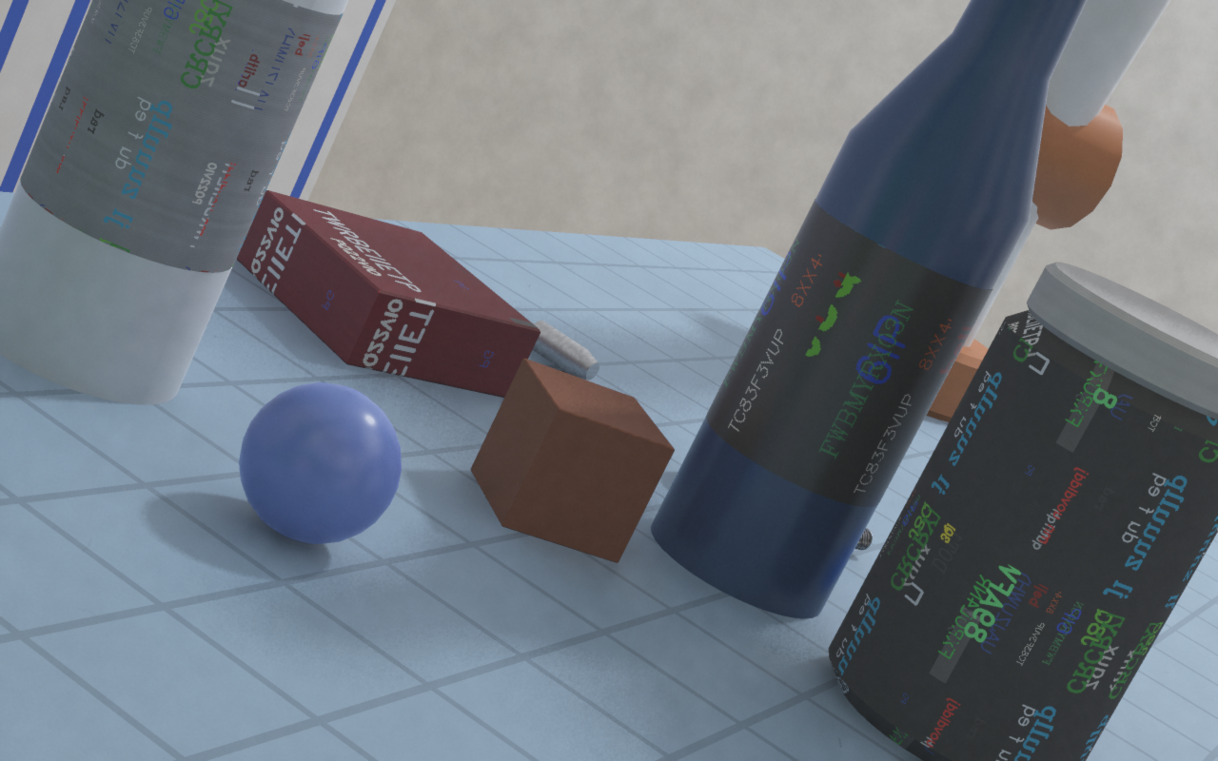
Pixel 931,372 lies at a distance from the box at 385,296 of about 7 in.
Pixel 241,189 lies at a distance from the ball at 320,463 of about 3 in.
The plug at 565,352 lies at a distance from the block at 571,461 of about 8 in.
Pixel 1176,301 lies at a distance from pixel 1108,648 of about 92 in.
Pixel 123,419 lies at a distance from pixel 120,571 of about 4 in.
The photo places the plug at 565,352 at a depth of 31 in.
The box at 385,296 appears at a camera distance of 27 in.
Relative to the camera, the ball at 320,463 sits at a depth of 20 in.
